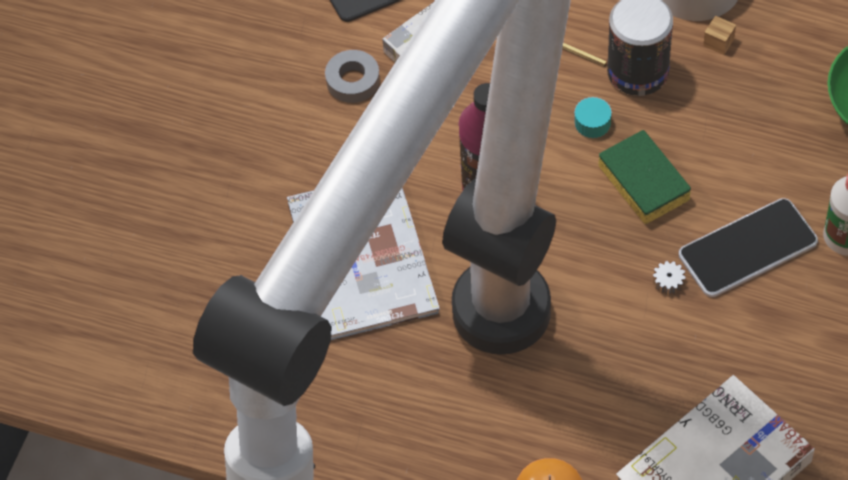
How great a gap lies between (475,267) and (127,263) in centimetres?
43.6

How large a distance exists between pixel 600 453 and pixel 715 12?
0.61 metres

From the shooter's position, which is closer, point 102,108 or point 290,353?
point 290,353

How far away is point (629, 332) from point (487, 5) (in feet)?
2.08

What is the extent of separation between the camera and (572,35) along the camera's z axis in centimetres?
282.5

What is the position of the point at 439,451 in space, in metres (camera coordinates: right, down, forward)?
(0.017, 0.231, 2.536)

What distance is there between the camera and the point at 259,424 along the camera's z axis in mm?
2098

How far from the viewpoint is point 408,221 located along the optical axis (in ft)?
8.79

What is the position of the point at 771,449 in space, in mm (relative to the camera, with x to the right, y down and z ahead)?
(372, 225, 2485)

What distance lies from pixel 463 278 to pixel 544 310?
0.10 meters

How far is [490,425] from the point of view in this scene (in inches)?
100.41

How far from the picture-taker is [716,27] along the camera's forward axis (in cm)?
278.7

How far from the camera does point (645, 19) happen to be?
2696mm

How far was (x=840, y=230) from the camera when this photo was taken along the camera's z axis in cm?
260.8

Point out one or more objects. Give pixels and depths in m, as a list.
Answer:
- phone (747,247): 2.647 m

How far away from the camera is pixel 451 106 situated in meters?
2.09

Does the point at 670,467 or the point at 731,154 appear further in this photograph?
the point at 731,154

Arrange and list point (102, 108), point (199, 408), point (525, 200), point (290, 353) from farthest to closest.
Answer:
point (102, 108) → point (199, 408) → point (525, 200) → point (290, 353)
